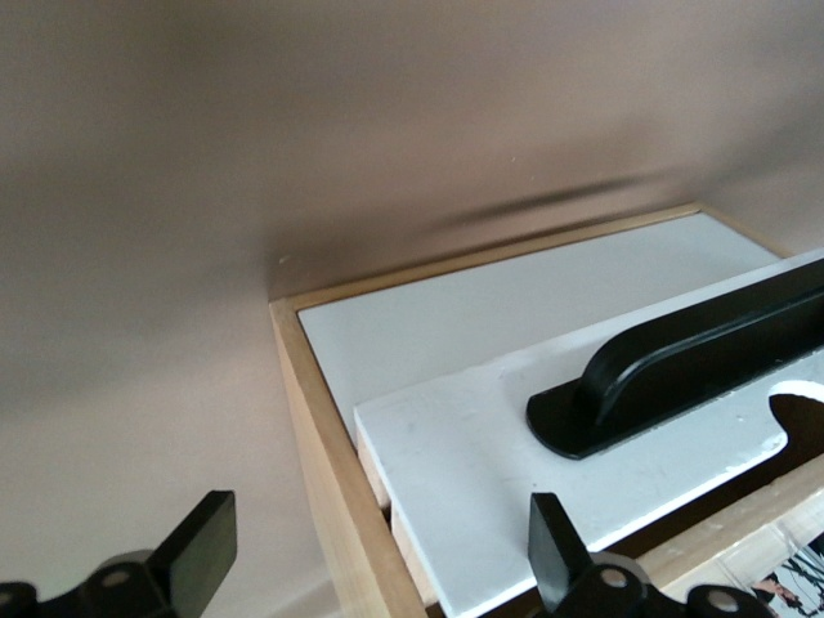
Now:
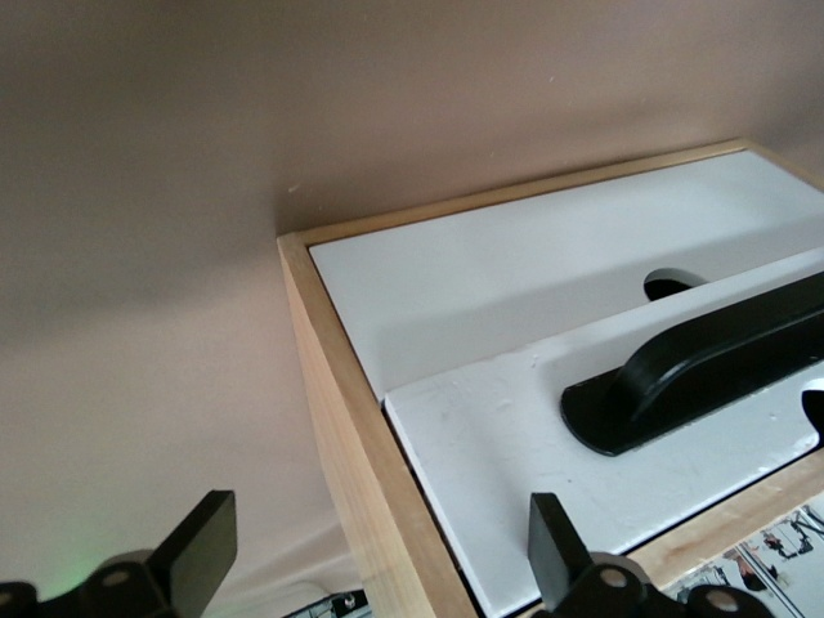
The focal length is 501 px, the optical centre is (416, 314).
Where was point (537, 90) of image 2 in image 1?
[501, 168]
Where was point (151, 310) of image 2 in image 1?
[152, 370]
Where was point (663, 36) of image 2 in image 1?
[611, 120]
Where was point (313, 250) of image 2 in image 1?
[301, 313]
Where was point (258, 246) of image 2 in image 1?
[251, 310]
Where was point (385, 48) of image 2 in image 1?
[363, 139]
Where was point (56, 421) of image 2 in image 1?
[57, 477]
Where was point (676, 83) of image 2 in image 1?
[628, 157]
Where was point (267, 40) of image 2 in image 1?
[260, 138]
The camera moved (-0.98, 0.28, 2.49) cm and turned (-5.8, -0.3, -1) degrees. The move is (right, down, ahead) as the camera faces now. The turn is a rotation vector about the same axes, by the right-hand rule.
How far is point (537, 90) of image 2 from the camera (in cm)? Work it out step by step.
In image 1: (501, 168)
Lens distortion: small
With the camera's turn undone = (501, 168) rotated by (5.8, 0.3, 1) degrees = (510, 113)
Parallax in x = 510 - 537 = -27 px
Pixels from centre = 510 - 416 = 94 px
Depth = (focal length · move right - pixels from centre · move ahead) / parallax = (501 · (-0.98) - 94 · 2.49) / (-27) = (-490.98 - 234.06) / (-27) = -725.04 / (-27) = 26.9 cm
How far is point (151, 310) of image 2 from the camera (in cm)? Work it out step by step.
In image 1: (152, 370)
Lens distortion: small
With the camera's turn undone = (152, 370) rotated by (5.8, 0.3, 1) degrees = (156, 314)
Parallax in x = 156 - 151 = 5 px, too small to triangulate
Depth by eye ≈ 25.7 cm
